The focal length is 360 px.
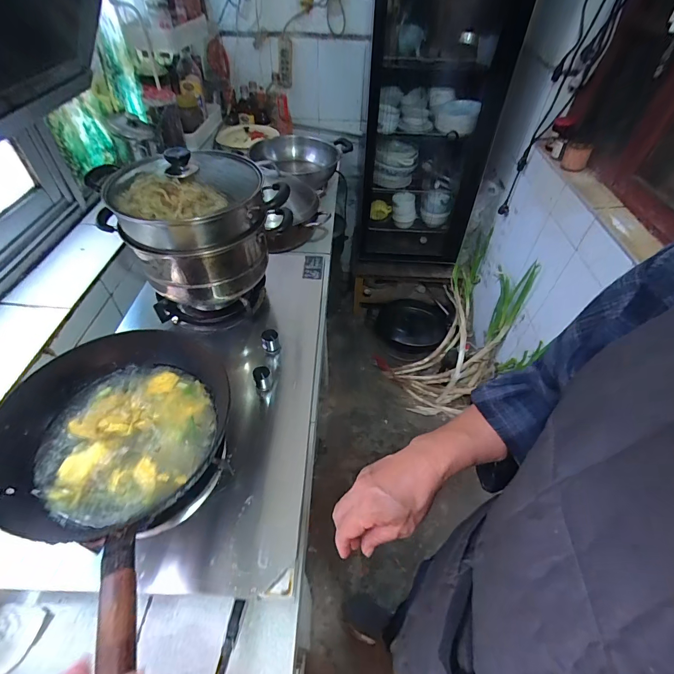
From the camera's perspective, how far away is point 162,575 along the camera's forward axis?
0.479 m

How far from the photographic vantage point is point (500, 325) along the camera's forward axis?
139.5 centimetres

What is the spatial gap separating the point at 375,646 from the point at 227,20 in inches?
90.87

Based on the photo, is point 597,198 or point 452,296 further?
point 452,296

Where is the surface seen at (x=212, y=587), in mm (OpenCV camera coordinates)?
(-162, 326, 469)

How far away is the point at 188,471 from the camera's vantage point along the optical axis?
494mm

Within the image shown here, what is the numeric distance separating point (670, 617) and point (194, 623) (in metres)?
0.588

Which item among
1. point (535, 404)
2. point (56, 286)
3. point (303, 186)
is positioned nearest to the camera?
point (535, 404)

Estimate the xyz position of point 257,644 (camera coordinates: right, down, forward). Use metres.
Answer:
(-0.110, 0.426, 0.500)

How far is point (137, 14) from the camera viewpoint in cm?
103.0

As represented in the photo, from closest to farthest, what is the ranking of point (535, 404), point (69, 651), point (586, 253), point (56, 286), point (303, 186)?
point (535, 404), point (69, 651), point (56, 286), point (586, 253), point (303, 186)

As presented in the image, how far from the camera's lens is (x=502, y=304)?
1370 millimetres

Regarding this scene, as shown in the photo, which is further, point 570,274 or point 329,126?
point 329,126

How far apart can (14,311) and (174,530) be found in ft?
1.787

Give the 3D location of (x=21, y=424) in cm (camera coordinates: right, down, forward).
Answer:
(-43.2, 11.9, 49.3)

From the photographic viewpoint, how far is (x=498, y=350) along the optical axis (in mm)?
1409

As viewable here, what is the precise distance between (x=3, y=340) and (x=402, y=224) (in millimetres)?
1485

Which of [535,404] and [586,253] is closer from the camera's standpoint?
[535,404]

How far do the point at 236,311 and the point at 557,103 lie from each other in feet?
4.021

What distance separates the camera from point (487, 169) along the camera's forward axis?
5.010 feet

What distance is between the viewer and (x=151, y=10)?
1.023 metres

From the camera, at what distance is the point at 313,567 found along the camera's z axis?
4.014 ft

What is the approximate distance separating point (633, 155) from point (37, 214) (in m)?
1.464
